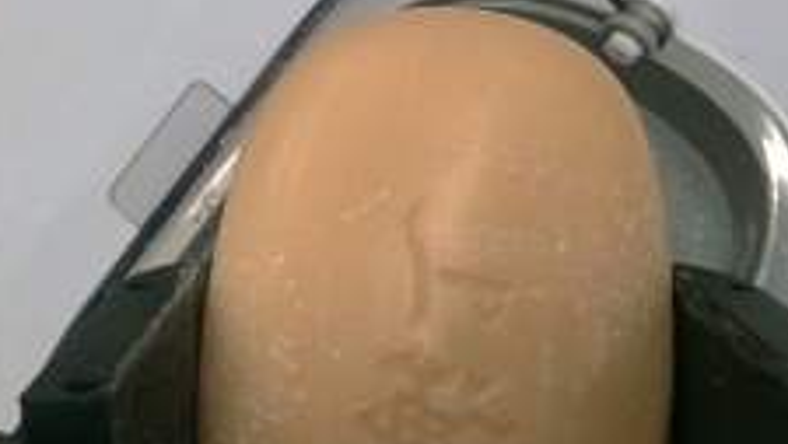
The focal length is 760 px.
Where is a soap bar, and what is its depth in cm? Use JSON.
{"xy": [436, 400], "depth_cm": 7.7}
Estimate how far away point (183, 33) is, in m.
0.172
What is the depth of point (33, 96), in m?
0.172
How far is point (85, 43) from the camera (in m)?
0.172
